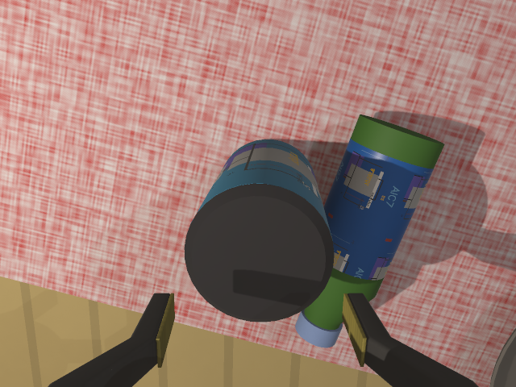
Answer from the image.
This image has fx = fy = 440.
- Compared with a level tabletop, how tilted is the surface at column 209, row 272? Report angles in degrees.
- 0 deg
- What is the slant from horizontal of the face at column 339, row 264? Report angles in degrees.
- 23 deg
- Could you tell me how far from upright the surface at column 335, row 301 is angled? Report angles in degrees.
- 65 deg
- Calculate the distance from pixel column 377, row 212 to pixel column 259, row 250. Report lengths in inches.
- 3.7 inches
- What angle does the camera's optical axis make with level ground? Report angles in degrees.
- 73 deg
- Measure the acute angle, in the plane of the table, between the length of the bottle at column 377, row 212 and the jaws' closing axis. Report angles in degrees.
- 73 deg
